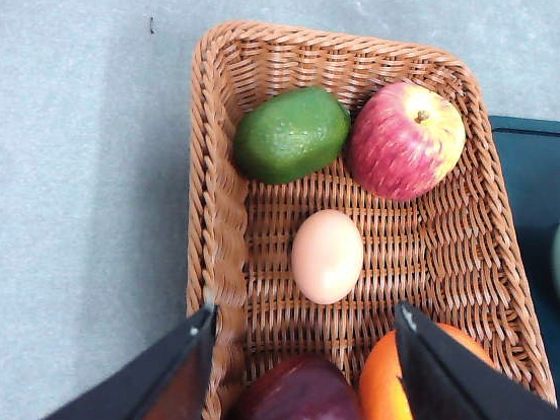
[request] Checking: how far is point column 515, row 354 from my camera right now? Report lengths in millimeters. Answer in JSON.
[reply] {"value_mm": 265}
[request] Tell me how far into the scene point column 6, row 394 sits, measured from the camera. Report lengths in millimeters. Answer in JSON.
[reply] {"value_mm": 257}
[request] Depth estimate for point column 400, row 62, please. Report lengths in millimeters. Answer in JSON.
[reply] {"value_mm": 320}
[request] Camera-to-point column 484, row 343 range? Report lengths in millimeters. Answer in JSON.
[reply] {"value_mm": 277}
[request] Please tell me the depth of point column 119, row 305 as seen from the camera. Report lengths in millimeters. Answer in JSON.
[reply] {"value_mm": 284}
